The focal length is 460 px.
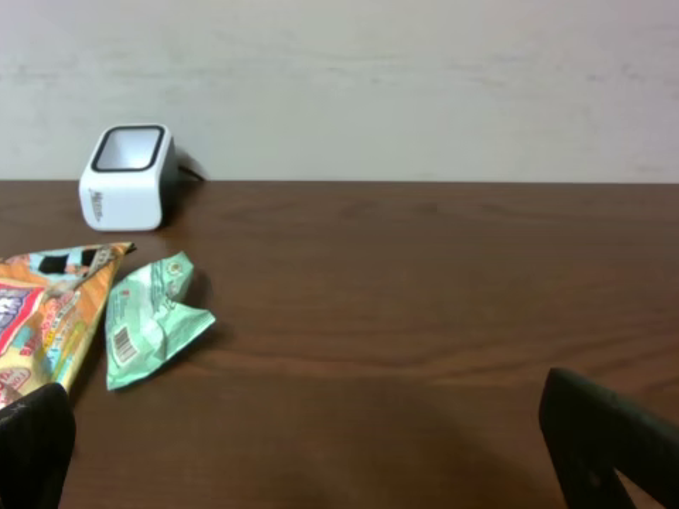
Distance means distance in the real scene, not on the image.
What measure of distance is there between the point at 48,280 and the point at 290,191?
0.310m

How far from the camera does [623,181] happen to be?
0.612 meters

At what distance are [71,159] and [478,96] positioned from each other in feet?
1.754

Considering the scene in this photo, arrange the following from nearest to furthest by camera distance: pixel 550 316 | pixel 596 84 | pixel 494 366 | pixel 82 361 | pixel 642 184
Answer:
pixel 82 361, pixel 494 366, pixel 550 316, pixel 596 84, pixel 642 184

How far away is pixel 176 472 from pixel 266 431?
0.186 ft

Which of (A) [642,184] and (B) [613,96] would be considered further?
(A) [642,184]

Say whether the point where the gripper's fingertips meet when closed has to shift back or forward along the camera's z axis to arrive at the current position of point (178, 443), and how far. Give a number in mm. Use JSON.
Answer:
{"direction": "forward", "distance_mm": 174}

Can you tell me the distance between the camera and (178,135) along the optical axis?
0.579m

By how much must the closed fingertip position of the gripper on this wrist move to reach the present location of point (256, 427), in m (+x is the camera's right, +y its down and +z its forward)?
(-0.043, 0.073, 0.186)

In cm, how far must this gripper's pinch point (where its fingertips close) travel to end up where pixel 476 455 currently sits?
21.3

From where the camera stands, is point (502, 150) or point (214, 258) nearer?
point (214, 258)

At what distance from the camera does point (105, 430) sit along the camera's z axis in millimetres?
273

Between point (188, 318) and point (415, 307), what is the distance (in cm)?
18.2

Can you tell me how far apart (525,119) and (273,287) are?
0.377 m

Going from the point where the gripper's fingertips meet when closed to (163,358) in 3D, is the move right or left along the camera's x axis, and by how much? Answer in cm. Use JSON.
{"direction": "left", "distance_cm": 11.1}

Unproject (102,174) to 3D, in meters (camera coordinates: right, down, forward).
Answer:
(-0.249, -0.084, 0.460)

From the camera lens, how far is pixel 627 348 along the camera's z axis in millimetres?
350

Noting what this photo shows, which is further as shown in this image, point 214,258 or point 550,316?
point 214,258

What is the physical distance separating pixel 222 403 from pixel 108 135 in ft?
1.216

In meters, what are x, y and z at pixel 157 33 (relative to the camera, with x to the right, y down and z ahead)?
(-0.212, -0.258, 0.514)

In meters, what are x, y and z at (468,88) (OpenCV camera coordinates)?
(0.150, -0.194, 0.549)

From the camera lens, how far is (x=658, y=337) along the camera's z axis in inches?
14.24

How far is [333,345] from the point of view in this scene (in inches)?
13.58

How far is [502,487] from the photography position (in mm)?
255

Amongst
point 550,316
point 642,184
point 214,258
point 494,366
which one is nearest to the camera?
point 494,366

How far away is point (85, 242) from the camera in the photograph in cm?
46.8

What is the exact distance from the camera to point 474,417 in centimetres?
29.3
